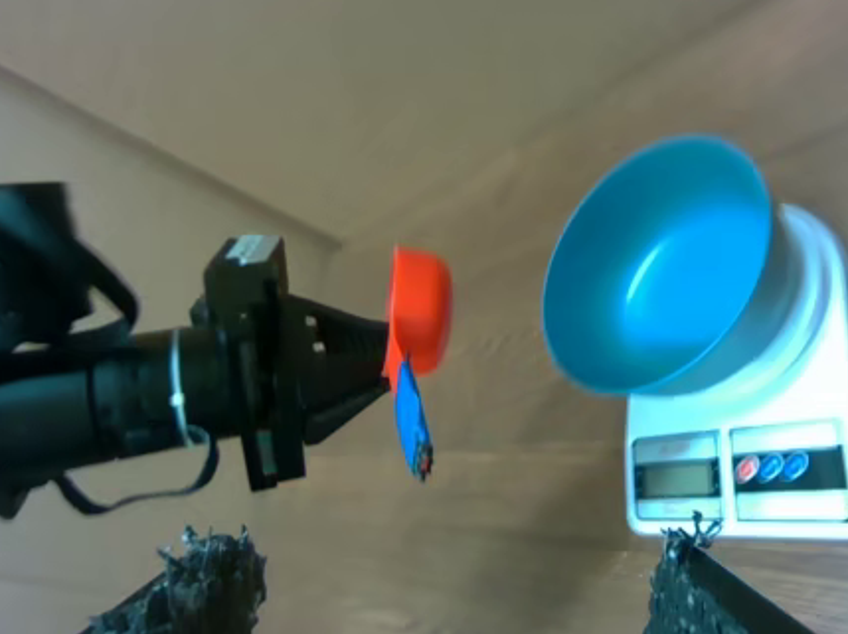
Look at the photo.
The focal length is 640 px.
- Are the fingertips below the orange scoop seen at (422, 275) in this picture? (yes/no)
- Yes.
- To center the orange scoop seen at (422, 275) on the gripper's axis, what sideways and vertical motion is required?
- The gripper should go 2 cm to the left and 3 cm down.
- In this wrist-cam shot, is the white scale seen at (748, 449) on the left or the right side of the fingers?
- It's right for the white scale seen at (748, 449).
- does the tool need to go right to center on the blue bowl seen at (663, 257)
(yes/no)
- yes
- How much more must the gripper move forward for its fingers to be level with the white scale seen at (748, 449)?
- Around 25 cm to go.
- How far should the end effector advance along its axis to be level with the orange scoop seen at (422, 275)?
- Around 21 cm to go.
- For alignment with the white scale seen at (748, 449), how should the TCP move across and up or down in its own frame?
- Aligning the claw with the white scale seen at (748, 449) in the gripper frame takes 17 cm to the right and 15 cm down.
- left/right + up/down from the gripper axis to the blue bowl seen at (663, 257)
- The in-plane displacement from the gripper axis to the blue bowl seen at (663, 257) amounts to 14 cm to the right and 7 cm down.
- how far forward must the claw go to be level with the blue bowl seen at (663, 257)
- Around 36 cm forward.
